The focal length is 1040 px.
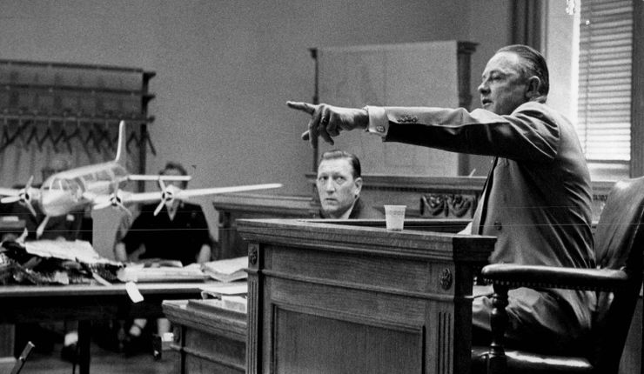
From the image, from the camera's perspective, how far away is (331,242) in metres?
2.53

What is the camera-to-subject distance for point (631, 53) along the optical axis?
666 cm

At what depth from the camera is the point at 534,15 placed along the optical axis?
7793mm

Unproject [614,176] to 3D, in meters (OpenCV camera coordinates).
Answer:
(1.82, -0.06, 6.45)

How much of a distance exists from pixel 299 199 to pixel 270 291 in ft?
13.5

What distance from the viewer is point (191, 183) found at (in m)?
8.98

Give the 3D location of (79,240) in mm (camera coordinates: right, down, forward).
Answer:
(-1086, 240, 4641)

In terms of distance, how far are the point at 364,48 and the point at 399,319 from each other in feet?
21.2

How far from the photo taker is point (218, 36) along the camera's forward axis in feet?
31.1

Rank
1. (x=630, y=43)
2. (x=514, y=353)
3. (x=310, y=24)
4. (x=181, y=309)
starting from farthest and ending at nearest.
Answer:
(x=310, y=24) > (x=630, y=43) > (x=181, y=309) > (x=514, y=353)

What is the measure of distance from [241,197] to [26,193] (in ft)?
4.90

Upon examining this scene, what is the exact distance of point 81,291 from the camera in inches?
165

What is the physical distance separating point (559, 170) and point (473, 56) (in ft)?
20.3

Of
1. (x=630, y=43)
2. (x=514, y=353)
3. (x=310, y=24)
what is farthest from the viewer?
(x=310, y=24)

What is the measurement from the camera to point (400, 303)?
237 cm

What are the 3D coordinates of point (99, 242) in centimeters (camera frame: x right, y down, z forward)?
(-104, 26, 486)

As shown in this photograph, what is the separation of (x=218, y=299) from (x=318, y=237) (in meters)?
1.07

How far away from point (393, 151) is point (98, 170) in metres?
2.30

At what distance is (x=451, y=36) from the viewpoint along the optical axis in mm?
9586

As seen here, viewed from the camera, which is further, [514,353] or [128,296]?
[128,296]

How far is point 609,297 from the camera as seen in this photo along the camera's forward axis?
9.34 feet

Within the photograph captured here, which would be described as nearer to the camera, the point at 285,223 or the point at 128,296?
the point at 285,223

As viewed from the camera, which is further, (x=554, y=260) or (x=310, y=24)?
(x=310, y=24)
